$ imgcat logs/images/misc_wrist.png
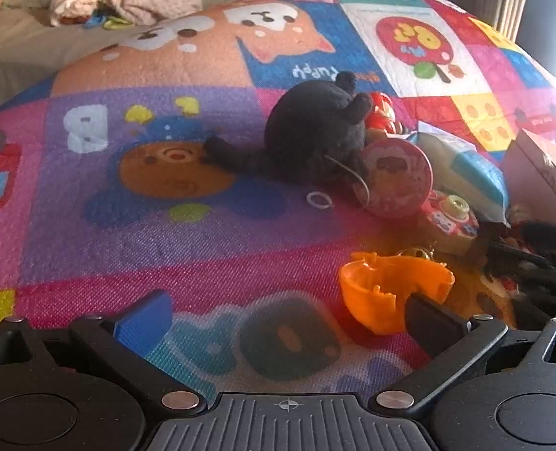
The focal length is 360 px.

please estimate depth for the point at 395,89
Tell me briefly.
Maybe 433 millimetres.
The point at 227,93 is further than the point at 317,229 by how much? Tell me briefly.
Roughly 98 millimetres farther from the camera.
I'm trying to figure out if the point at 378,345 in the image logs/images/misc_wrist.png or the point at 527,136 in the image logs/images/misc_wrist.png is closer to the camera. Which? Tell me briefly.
The point at 378,345 in the image logs/images/misc_wrist.png is closer to the camera.
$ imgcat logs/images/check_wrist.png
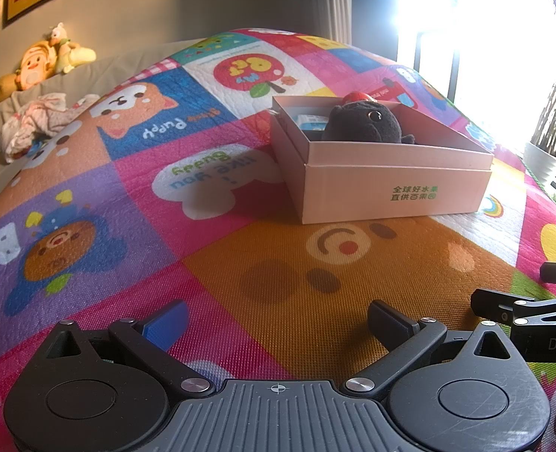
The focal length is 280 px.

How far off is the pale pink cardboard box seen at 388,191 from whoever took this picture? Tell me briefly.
Around 218 millimetres.
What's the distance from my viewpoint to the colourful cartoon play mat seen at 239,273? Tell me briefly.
183 millimetres or so.
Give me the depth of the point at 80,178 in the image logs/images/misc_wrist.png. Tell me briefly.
Maybe 226 millimetres.
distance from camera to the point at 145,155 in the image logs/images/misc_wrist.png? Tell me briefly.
Somewhere near 259 millimetres.
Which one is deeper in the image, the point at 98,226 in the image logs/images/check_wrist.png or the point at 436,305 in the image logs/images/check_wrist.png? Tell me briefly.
The more distant is the point at 98,226 in the image logs/images/check_wrist.png.
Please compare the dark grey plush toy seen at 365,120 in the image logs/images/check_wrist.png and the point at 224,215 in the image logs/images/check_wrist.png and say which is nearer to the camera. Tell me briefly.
The dark grey plush toy seen at 365,120 in the image logs/images/check_wrist.png is closer.
